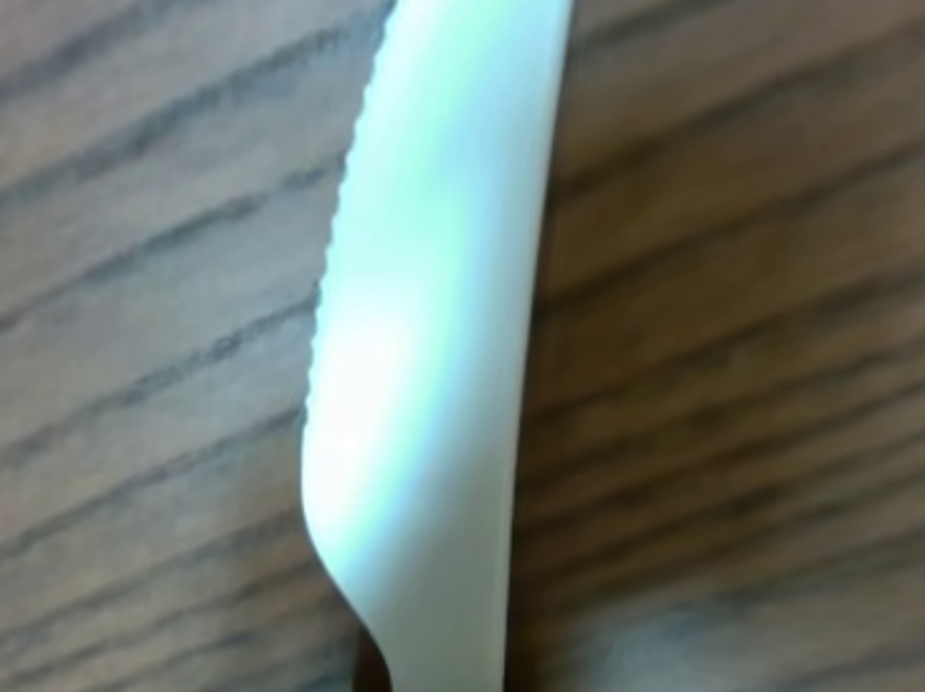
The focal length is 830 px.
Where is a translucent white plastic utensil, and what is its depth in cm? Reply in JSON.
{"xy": [437, 224], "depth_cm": 7.6}
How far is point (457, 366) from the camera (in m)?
0.080
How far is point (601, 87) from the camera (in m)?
0.074
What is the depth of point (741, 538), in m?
0.086
